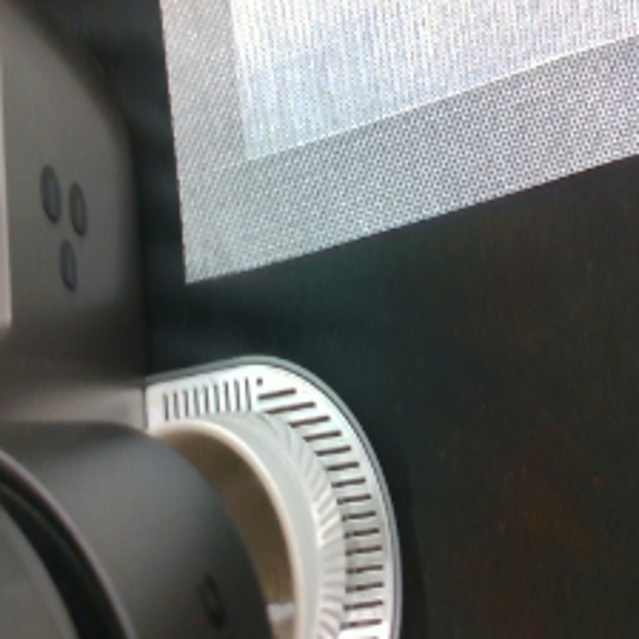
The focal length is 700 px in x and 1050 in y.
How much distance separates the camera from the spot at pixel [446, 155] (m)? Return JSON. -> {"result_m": 0.380}
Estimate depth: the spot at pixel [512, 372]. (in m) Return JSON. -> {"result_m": 0.365}
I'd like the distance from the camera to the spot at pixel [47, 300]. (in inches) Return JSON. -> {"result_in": 11.5}
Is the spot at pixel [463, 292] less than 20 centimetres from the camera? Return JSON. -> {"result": false}
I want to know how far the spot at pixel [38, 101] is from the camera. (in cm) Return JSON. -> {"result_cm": 30.2}
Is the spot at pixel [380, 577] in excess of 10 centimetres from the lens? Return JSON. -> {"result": true}
